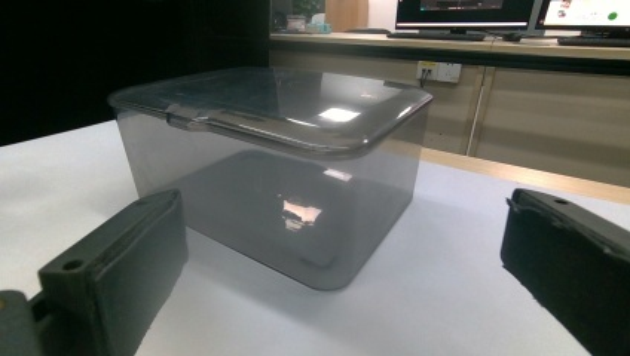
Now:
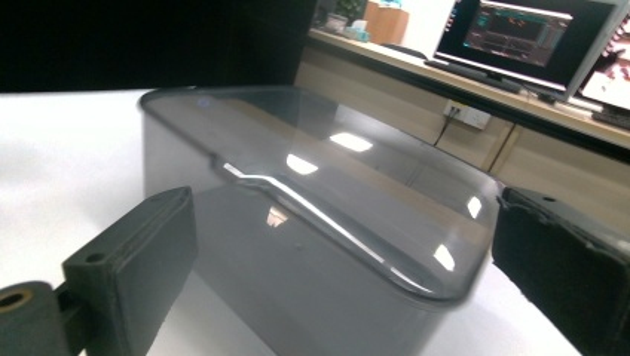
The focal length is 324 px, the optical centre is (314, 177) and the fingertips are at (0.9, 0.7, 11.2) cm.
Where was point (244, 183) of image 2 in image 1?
[193, 123]
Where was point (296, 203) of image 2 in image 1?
[232, 125]
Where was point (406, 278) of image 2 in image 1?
[322, 144]
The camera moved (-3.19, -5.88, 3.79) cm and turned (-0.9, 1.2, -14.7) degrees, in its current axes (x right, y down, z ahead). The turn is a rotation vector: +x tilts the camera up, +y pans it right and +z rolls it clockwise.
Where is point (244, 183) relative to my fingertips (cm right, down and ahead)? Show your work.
Same point in image 1: (193, 123)
Lens distortion: small
With the camera's turn undone = (193, 123) rotated by (0.9, -1.2, 14.7) degrees = (203, 87)
Parallax in y = 87 - 183 = -96 px
Pixels from centre = 87 - 177 = -90 px
Depth = (focal length * move down - pixels from centre * move ahead) / parallax = (324 * (-5.88) - (-90) * 3.79) / (-96) = (-1905.12 - (-341.1)) / (-96) = -1564.02 / (-96) = 16.3 cm
Right of the camera = (x - centre x) * depth / focal length = (244 - 314) * 16.3 / 324 = -3.5 cm
Down from the camera = (y - centre y) * depth / focal length = (183 - 177) * 16.3 / 324 = 0.3 cm
From the fingertips = (right, down, depth) - fingertips = (-3.5, 0.3, 16.3) - (0.9, 0.7, 11.2) = (-4.4, -0.4, 5.1) cm
Between the fingers? no
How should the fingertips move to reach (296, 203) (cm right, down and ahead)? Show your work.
Same point in image 1: (232, 125)
Lens distortion: small
With the camera's turn undone = (232, 125) rotated by (0.9, -1.2, 14.7) degrees = (241, 99)
Parallax in y = 99 - 203 = -104 px
Pixels from centre = 99 - 177 = -78 px
Depth = (focal length * move down - pixels from centre * move ahead) / parallax = (324 * (-5.88) - (-78) * 3.79) / (-104) = (-1905.12 - (-295.62)) / (-104) = -1609.5 / (-104) = 15.5 cm
Right of the camera = (x - centre x) * depth / focal length = (296 - 314) * 15.5 / 324 = -0.9 cm
Down from the camera = (y - centre y) * depth / focal length = (203 - 177) * 15.5 / 324 = 1.2 cm
From the fingertips = (right, down, depth) - fingertips = (-0.9, 1.2, 15.5) - (0.9, 0.7, 11.2) = (-1.8, 0.5, 4.3) cm
Between the fingers? no
